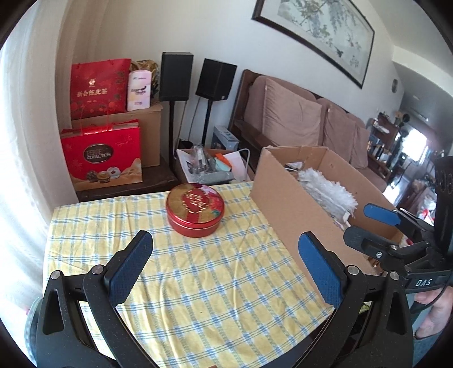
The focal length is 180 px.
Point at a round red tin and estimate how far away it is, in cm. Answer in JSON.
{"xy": [195, 209], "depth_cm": 31.0}
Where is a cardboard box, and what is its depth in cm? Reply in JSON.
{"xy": [148, 118], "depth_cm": 59.9}
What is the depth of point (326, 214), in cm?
23.2
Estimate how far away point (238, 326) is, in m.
0.197
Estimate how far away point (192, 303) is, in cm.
21.8
